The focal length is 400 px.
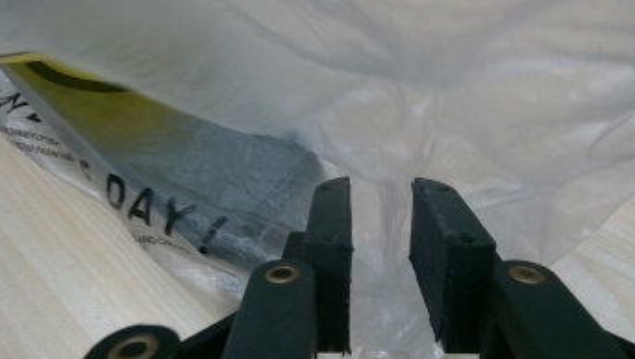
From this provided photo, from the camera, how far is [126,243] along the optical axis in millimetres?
195

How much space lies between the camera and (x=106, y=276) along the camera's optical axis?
0.619 feet

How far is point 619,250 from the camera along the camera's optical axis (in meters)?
0.153

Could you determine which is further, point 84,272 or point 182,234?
point 84,272

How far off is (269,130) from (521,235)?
122 millimetres

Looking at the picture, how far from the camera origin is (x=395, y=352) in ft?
0.474

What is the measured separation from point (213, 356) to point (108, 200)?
0.145 m

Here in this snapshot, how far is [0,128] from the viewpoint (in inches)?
8.62

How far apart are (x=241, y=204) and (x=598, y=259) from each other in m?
0.148

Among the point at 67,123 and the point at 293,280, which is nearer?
the point at 293,280

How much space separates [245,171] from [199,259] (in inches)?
1.67

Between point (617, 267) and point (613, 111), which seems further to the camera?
point (613, 111)

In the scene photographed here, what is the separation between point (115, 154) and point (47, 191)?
6.0cm

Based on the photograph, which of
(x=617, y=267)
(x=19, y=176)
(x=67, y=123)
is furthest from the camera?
(x=19, y=176)

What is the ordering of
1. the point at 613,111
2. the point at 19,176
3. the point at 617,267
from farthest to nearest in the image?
the point at 19,176, the point at 613,111, the point at 617,267

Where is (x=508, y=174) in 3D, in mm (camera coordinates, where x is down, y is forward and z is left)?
(-2, 174, -85)

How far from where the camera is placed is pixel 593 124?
6.92 inches

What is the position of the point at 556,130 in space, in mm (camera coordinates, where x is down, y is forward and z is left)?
(-23, 177, -110)

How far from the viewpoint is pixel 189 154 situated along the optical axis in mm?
188

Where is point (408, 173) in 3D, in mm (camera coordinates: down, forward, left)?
(-3, 180, -41)

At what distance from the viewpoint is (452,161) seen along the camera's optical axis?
181 mm

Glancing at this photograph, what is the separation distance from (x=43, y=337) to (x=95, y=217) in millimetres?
56

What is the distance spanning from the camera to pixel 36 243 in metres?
0.204
